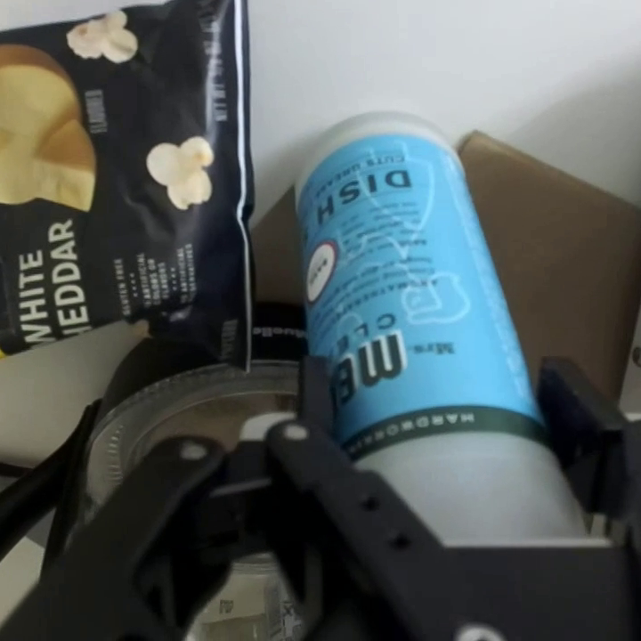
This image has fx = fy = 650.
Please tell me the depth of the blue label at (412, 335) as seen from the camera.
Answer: 15.9 centimeters or so.
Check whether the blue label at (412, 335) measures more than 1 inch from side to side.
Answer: yep
